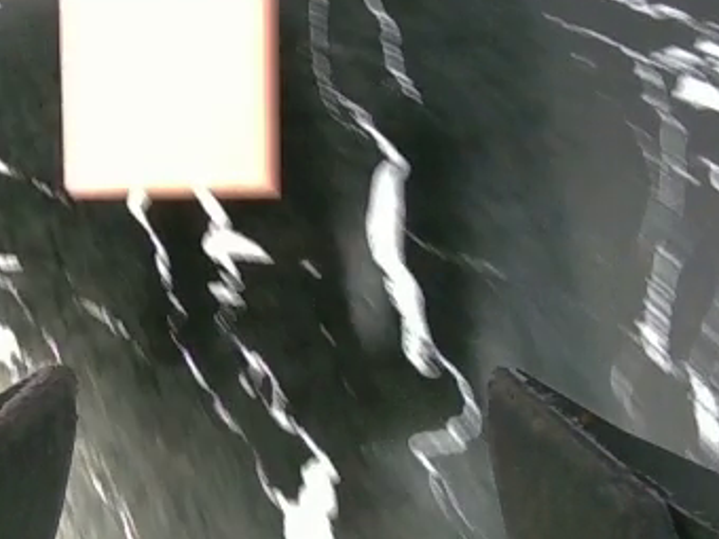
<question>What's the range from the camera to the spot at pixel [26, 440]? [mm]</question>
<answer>118 mm</answer>
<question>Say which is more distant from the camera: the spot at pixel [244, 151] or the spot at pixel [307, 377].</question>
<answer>the spot at pixel [307, 377]</answer>
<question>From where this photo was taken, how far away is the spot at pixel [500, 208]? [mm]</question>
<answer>198 mm</answer>
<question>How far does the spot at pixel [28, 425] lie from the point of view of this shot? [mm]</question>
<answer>120 mm</answer>
